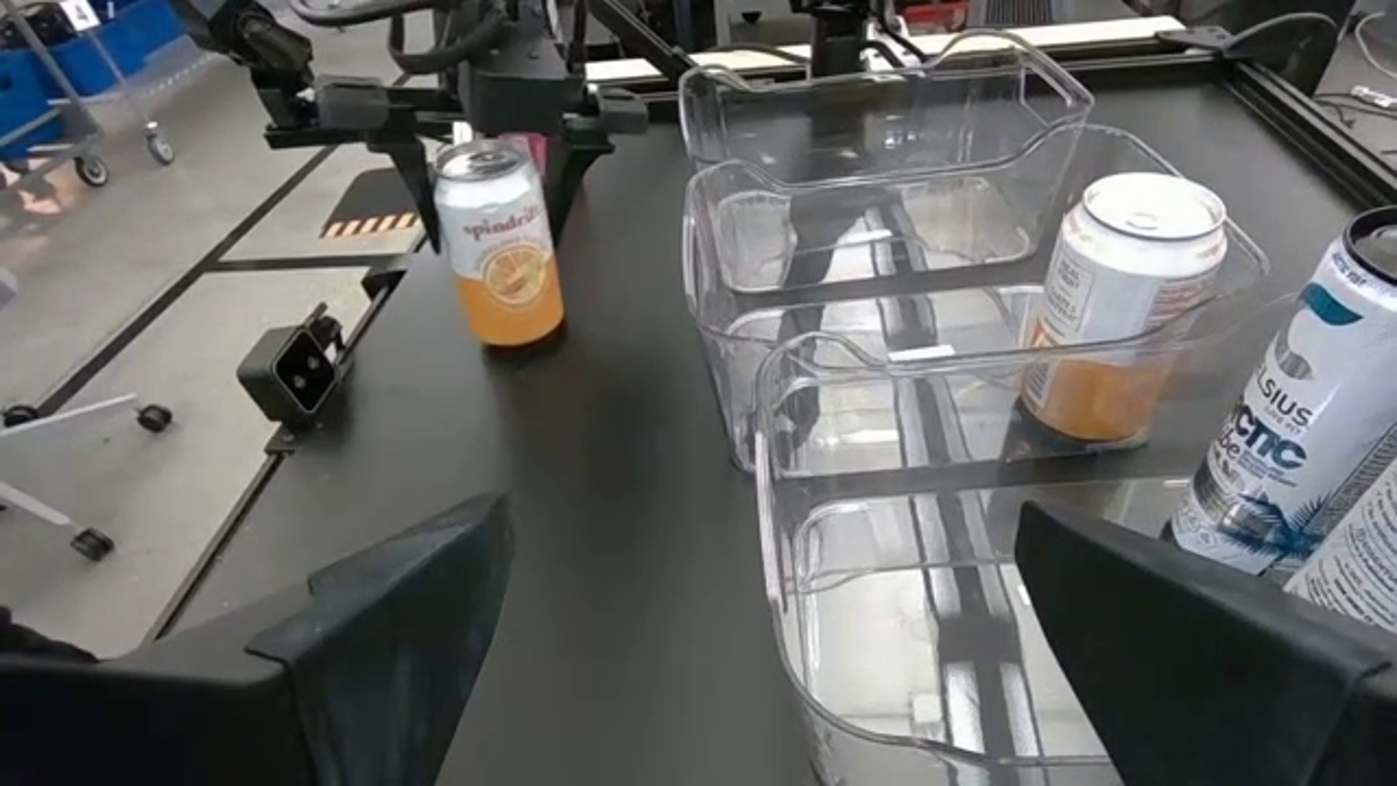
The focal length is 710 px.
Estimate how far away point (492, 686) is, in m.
0.311
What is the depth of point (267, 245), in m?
2.422
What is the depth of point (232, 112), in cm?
347.2
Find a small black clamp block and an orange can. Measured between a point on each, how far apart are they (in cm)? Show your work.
Small black clamp block: pixel (293, 370), depth ≈ 43.8 cm
Orange can: pixel (496, 239), depth ≈ 42.4 cm
Difference across the image ≈ 15.2 cm
Depth difference = 43.8 - 42.4 = 1.4 cm
Straight-line distance = √(difference across the image² + depth difference²) = √(15.2² + 1.4²) = 15.3 cm
